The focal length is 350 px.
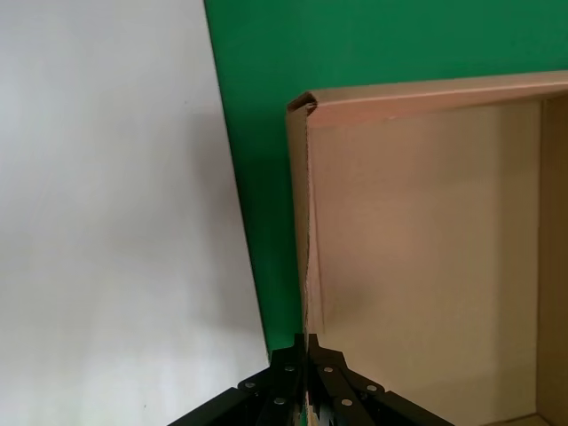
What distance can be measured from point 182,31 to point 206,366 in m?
0.202

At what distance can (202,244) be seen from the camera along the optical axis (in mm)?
210

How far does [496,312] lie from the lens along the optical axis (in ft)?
0.793

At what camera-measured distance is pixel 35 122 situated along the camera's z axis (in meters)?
0.190

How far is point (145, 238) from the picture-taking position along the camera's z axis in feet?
0.667

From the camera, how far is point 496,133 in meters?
0.225

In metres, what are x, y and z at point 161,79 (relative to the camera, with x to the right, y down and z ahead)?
(-0.073, -0.080, 0.203)

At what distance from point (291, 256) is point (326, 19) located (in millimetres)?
153

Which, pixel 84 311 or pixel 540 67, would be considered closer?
pixel 84 311

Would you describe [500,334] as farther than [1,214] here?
Yes

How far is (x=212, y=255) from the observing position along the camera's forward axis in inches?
8.30

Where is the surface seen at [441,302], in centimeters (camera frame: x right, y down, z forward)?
(10.5, 5.9, 23.3)

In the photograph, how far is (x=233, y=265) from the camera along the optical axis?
21.3 centimetres

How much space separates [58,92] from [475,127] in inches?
9.88

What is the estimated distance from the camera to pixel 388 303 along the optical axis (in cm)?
22.6

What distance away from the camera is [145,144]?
20.2 centimetres

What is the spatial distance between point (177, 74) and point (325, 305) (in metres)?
0.167

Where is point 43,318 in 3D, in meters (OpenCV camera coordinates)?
(-0.137, 0.058, 0.194)

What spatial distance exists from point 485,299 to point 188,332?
199 mm

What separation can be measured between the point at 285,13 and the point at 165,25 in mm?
73
